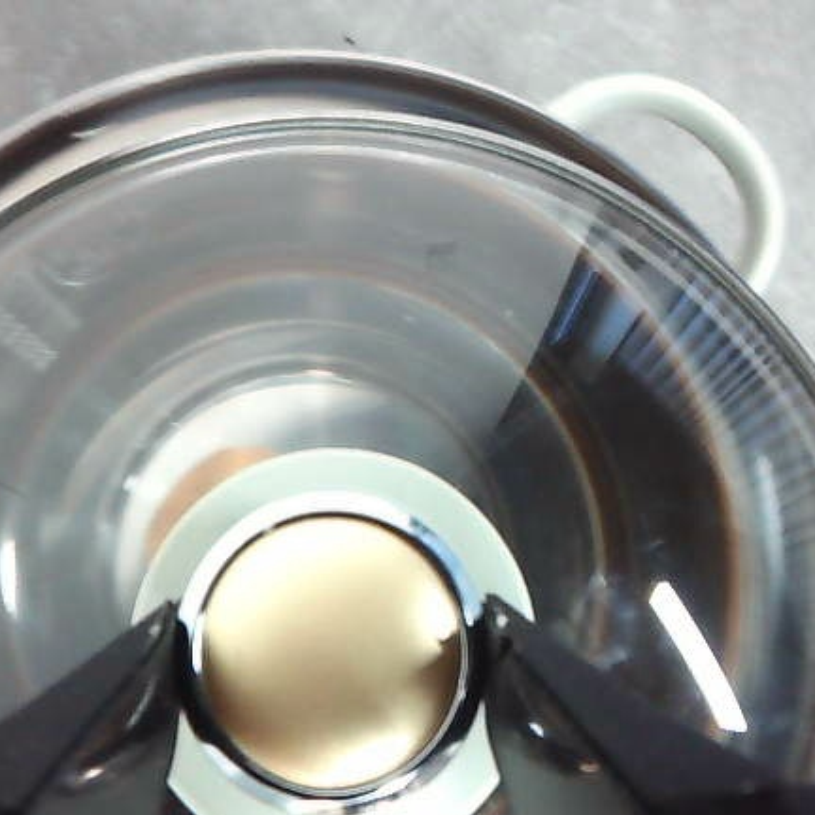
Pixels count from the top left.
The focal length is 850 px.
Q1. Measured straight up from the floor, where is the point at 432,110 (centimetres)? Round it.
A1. About 16 centimeters.

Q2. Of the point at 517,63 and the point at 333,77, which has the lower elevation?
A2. The point at 517,63.

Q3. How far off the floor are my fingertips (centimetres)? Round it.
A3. About 20 centimeters.

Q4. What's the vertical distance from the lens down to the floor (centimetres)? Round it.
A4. About 33 centimeters.

